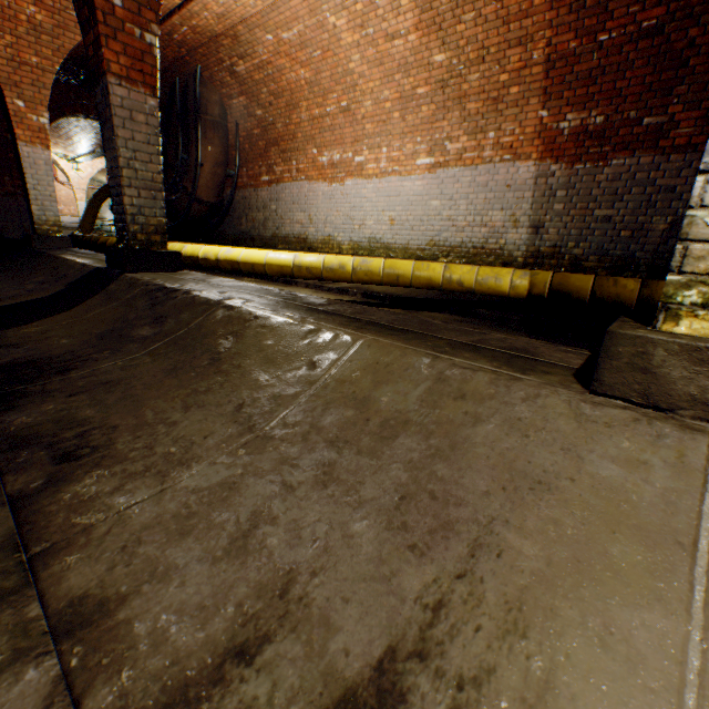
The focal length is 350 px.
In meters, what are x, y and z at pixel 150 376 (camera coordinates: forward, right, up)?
(1.87, -1.08, -0.11)

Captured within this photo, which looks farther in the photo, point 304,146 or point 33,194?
point 304,146

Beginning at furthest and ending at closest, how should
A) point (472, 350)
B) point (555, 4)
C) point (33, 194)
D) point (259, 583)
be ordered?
point (33, 194) > point (555, 4) > point (472, 350) > point (259, 583)

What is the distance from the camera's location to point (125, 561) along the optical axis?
2.88ft

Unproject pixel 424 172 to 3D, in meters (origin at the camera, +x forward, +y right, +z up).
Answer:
(6.75, 1.34, 3.47)

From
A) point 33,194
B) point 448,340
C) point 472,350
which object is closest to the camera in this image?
point 472,350

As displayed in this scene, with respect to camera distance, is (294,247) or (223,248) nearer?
(223,248)

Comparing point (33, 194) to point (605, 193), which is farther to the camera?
point (33, 194)

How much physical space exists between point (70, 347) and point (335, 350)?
1867 millimetres

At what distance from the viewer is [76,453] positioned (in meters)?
1.28

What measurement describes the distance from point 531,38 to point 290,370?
20.5 ft

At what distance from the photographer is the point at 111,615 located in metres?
0.76

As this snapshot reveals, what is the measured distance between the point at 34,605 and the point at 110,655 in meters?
0.39

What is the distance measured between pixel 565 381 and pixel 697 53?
18.5ft

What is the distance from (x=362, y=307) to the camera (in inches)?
103

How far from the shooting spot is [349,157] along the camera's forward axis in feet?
25.6

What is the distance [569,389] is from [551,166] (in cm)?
561

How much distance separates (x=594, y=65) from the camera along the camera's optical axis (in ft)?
15.6

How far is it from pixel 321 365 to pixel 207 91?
10460 millimetres

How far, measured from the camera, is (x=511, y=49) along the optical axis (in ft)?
17.0

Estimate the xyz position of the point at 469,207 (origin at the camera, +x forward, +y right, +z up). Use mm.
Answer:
(6352, 2054, 2630)

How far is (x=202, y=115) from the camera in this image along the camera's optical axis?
29.6ft

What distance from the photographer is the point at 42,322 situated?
112 inches
